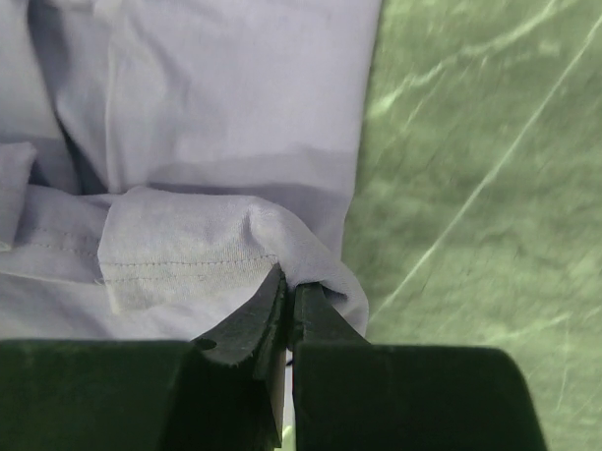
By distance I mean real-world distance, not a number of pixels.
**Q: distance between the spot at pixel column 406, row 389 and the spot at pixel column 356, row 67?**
14.9 cm

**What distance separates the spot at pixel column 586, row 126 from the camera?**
16.1 cm

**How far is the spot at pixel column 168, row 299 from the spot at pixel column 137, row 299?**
1.3 cm

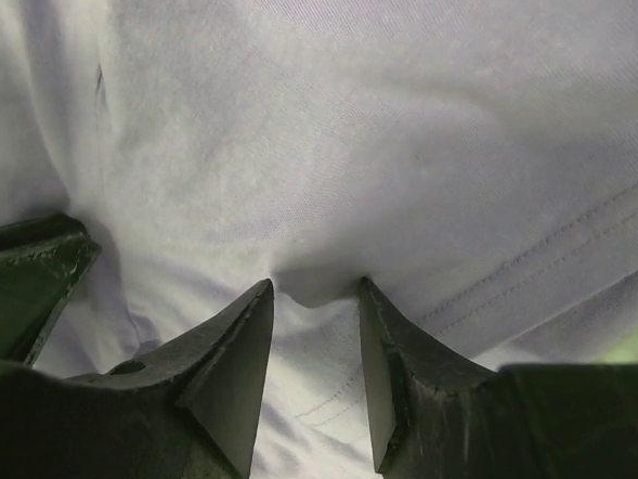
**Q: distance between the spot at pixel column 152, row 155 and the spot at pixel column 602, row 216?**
14.5 cm

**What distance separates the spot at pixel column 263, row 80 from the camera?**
12.9 cm

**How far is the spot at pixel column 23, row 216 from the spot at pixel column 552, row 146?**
20.7 cm

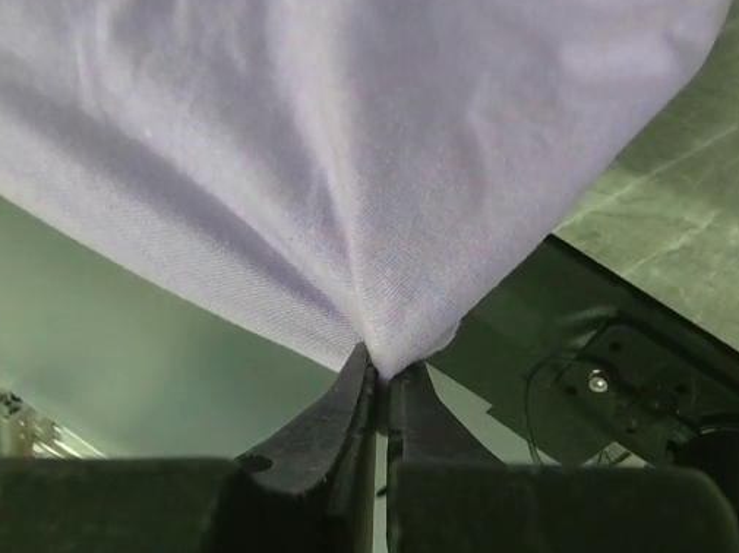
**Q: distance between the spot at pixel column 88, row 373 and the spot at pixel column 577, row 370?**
43.9 cm

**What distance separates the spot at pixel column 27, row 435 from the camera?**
63.3 cm

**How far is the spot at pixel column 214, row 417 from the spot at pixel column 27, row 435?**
28.0 cm

